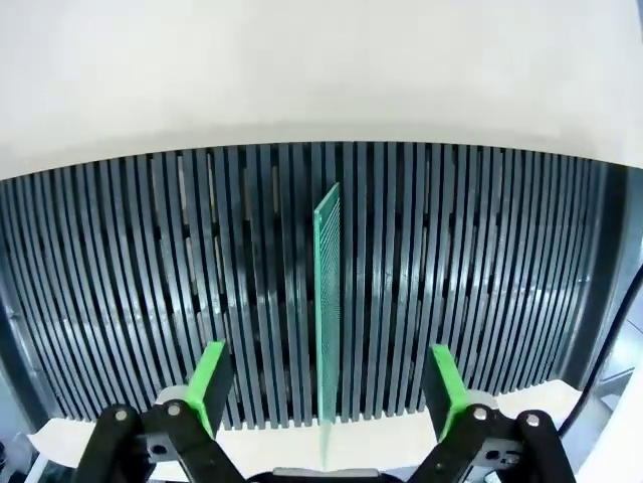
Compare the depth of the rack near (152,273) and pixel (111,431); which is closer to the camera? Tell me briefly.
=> Looks like pixel (111,431).
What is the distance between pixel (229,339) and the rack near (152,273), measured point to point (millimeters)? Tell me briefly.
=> 58mm
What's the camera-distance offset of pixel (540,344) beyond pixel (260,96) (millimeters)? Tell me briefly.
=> Roughly 46mm.
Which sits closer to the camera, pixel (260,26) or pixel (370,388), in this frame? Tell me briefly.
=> Pixel (260,26), it seems.
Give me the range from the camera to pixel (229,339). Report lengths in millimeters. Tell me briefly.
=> 199mm, roughly.
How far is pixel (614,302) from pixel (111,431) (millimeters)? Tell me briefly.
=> Somewhere around 298mm.
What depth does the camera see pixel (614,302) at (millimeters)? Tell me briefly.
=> Roughly 197mm from the viewpoint.
